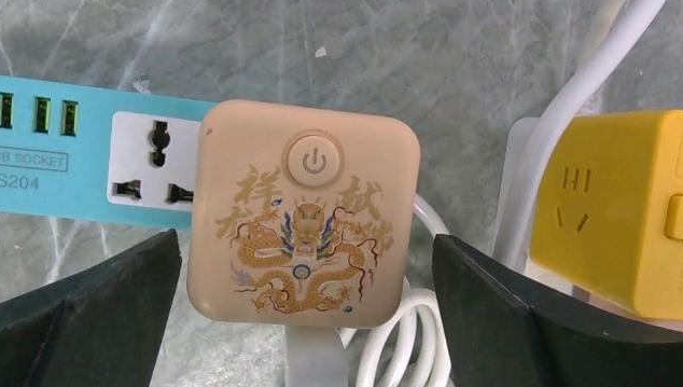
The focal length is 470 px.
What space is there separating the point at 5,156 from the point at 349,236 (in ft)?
0.427

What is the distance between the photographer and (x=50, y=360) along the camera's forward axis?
0.267ft

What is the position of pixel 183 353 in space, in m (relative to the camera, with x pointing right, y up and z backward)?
(-0.072, -0.072, -0.210)

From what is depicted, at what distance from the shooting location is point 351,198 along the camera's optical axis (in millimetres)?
117

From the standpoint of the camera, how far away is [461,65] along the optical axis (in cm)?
20.9

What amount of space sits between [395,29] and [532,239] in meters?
0.105

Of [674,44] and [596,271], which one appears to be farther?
[674,44]

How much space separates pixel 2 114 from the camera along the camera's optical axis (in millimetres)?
160

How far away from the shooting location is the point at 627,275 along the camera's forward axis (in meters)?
0.136

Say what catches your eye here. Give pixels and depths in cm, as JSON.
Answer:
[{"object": "beige cube plug", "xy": [306, 161], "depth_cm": 11.3}, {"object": "teal power strip", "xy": [21, 144], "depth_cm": 16.0}, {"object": "yellow cube socket", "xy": [660, 215], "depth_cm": 13.1}]

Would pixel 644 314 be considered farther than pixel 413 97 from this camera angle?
No

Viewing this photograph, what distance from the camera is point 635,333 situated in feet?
0.224

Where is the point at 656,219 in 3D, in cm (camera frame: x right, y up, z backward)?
(8.7, -0.7, -13.1)

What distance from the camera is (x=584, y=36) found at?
0.215 m

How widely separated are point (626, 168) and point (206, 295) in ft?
0.407

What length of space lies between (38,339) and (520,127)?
7.85 inches

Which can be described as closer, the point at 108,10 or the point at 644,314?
the point at 644,314

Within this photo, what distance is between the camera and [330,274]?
11.9 cm
